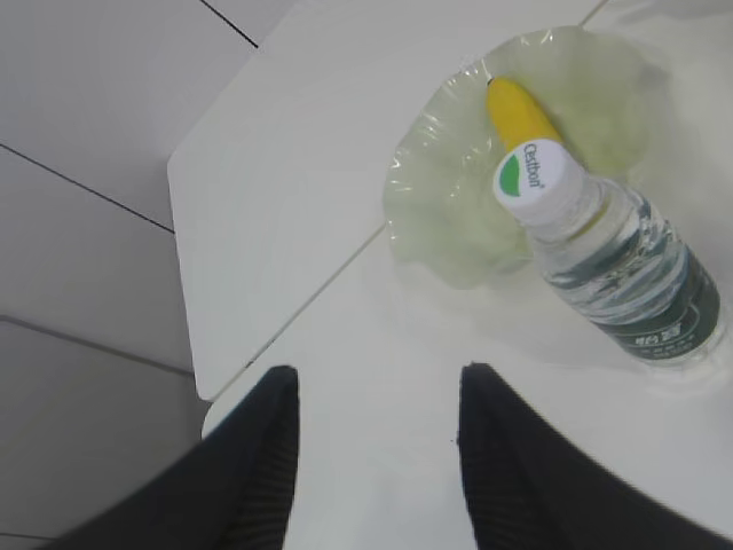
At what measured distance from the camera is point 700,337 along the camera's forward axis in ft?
0.950

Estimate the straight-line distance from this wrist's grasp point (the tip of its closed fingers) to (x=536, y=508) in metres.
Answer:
0.054

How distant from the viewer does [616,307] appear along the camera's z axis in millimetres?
260

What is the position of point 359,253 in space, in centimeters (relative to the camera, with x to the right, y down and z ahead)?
(-0.9, -0.2, 56.8)

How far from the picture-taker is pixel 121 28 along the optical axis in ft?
2.961

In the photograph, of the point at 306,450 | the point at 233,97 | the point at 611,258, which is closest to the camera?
the point at 611,258

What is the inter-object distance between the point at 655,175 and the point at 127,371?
1.175m

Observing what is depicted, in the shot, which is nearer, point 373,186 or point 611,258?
point 611,258

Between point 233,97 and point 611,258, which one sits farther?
point 233,97

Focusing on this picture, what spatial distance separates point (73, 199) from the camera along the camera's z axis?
1.024 m

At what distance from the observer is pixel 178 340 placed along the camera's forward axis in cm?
130.7

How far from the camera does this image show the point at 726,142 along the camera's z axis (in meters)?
0.364

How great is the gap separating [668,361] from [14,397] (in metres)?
1.118

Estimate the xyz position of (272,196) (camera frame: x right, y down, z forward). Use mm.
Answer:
(-127, -79, 746)

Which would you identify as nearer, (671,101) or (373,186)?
(671,101)

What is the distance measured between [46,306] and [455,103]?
0.976 m

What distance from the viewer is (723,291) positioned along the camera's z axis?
1.066 ft

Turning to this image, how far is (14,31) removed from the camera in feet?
2.771

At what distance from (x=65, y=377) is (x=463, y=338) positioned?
3.267ft

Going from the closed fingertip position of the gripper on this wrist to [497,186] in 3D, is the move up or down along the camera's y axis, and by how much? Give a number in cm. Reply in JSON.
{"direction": "up", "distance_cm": 6.0}

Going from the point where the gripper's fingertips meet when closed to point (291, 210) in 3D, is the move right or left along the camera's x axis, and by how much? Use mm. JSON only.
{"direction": "left", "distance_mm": 97}

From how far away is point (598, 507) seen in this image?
6.9 centimetres

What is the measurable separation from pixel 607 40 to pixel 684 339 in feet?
0.718

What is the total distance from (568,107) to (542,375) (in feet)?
0.709

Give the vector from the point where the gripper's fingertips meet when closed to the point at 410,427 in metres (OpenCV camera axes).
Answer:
(0.030, 0.100, 0.309)

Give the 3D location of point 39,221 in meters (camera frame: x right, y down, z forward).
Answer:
(-0.590, -0.061, 1.019)

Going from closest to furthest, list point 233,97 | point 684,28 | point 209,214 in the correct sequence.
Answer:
point 684,28 → point 209,214 → point 233,97
